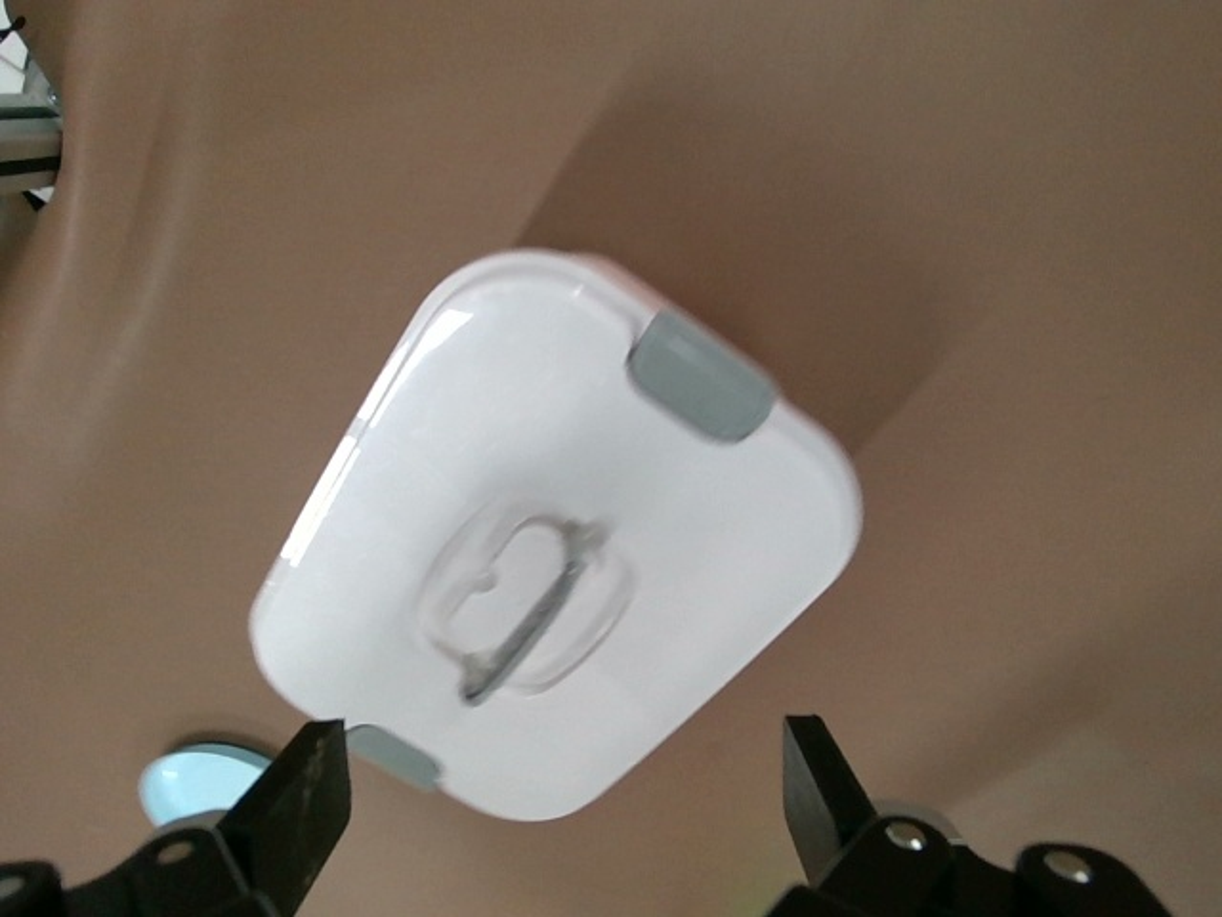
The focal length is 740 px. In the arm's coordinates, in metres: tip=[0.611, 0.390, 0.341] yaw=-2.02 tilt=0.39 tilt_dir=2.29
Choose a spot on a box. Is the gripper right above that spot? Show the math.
Box: pixel (629, 478)
Spot straight below the gripper: (653, 402)
Offset right in the picture ≈ -0.011 m
Offset up in the picture ≈ -0.041 m
Picture right, in the arm's axes = (cos(yaw), sin(yaw)) = (cos(-2.02), sin(-2.02)) = (-0.434, -0.901)
Picture up, in the arm's axes = (-sin(yaw), cos(yaw)) = (0.901, -0.434)
Move = offset right × picture right + offset up × picture up = -0.011 × (-0.434, -0.901) + (-0.041) × (0.901, -0.434) = (-0.032, 0.028) m
New position = tip + move = (0.611, 0.390) + (-0.032, 0.028) = (0.579, 0.418) m
Distance to move = √((-0.032)² + 0.028²) = 0.043 m
Lined up (within 0.02 m)? 0.043 ≥ 0.02, so no
